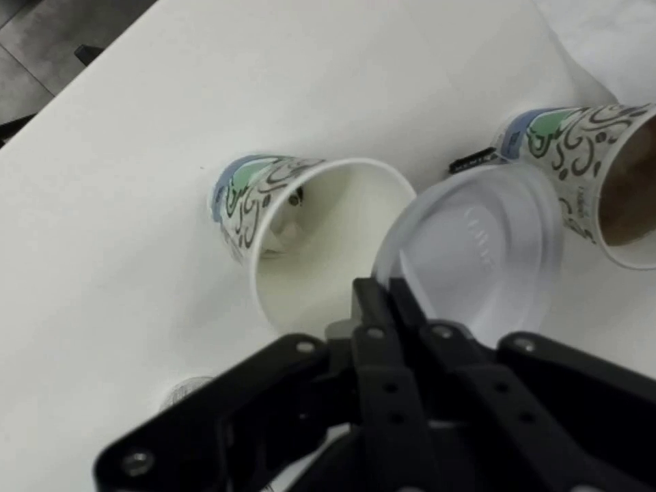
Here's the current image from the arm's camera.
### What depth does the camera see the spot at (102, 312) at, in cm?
32.2 cm

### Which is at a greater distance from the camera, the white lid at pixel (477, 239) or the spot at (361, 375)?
the white lid at pixel (477, 239)

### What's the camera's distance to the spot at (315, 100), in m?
0.310 m

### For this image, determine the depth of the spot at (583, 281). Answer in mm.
423 mm

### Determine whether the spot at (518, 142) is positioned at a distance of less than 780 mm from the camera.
yep

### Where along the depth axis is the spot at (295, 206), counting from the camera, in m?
0.295 m

